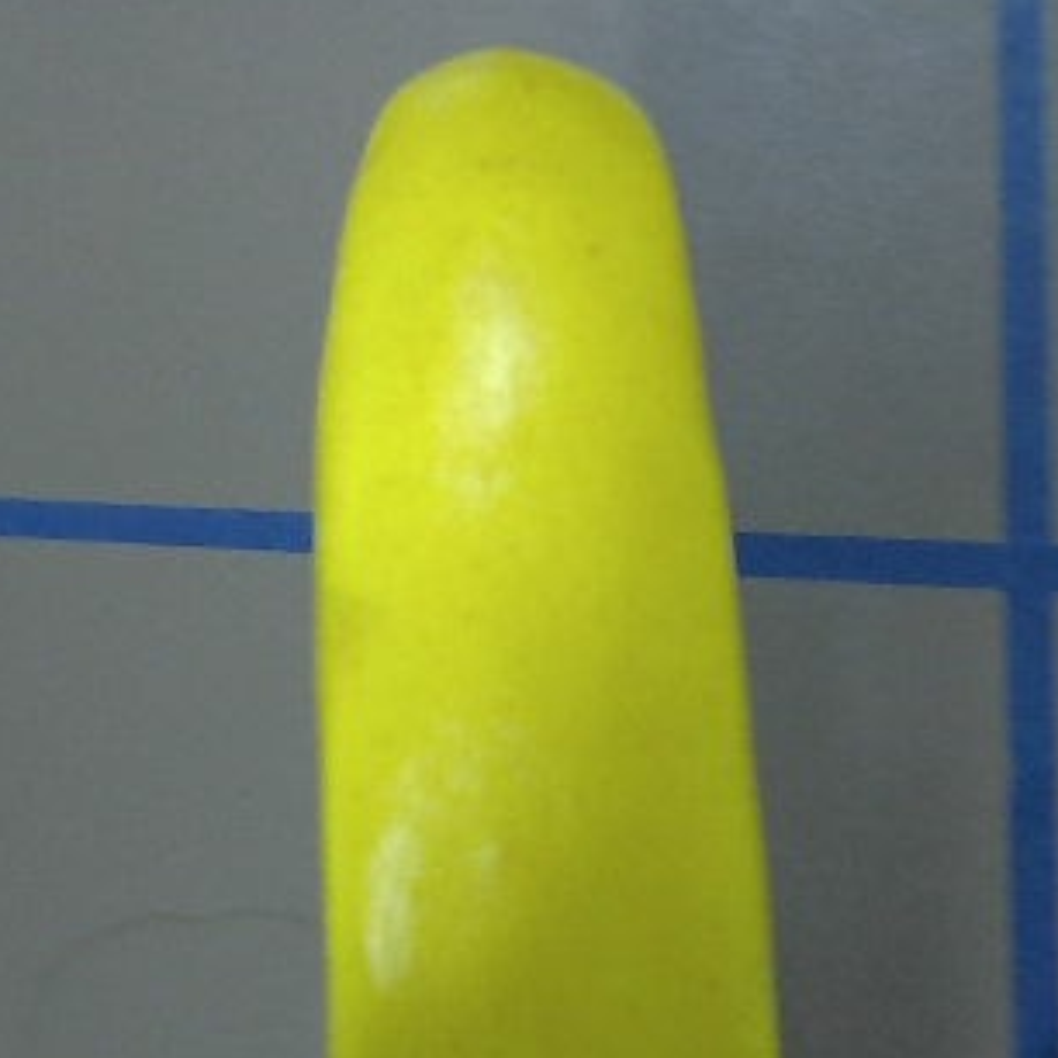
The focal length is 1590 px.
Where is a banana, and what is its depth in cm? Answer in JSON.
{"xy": [551, 1004], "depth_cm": 12.3}
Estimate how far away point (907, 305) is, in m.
0.357
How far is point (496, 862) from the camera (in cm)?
12.5
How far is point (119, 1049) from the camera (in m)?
0.390
